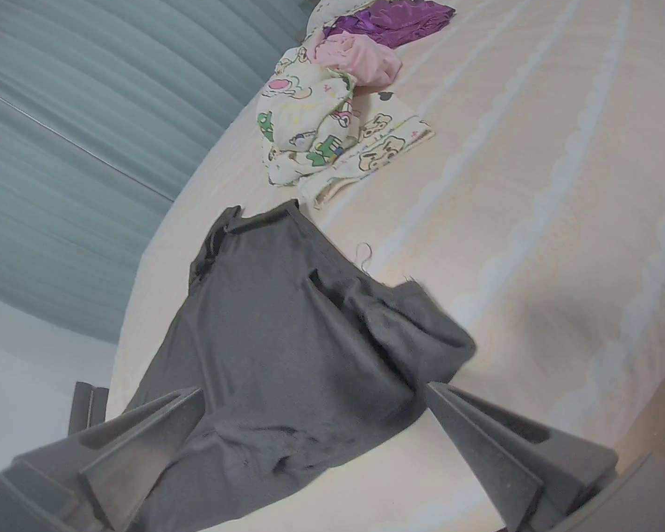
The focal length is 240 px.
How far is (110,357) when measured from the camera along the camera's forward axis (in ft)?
5.559

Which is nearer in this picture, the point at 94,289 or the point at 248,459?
the point at 248,459

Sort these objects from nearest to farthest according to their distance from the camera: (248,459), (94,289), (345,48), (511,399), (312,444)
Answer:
(511,399) → (312,444) → (248,459) → (345,48) → (94,289)

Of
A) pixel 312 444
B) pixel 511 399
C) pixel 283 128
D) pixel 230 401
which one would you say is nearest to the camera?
pixel 511 399

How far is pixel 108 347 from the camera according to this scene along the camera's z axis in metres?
1.736

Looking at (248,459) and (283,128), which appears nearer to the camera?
(248,459)

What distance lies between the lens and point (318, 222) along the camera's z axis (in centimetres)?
24.6

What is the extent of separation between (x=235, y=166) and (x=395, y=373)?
605mm

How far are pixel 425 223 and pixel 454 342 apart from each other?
0.285ft

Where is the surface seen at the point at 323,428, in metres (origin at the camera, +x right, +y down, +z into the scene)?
(-0.004, 0.098, 0.130)

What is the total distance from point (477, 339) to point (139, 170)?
70.69 inches

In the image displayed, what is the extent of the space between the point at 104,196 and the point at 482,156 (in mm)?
1917

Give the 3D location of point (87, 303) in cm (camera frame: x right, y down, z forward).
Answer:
(-208.3, 31.5, 144.4)

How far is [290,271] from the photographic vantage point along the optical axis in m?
0.232

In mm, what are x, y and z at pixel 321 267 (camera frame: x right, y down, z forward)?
(-9, 1, 206)

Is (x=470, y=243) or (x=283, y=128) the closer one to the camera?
(x=470, y=243)

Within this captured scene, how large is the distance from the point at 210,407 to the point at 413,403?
0.710 ft

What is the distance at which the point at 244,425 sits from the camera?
173 millimetres

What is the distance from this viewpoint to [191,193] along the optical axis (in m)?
0.837

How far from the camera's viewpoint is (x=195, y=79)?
3.474 feet

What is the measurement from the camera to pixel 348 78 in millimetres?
245

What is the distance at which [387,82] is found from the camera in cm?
27.7

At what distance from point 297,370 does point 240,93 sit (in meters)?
1.649
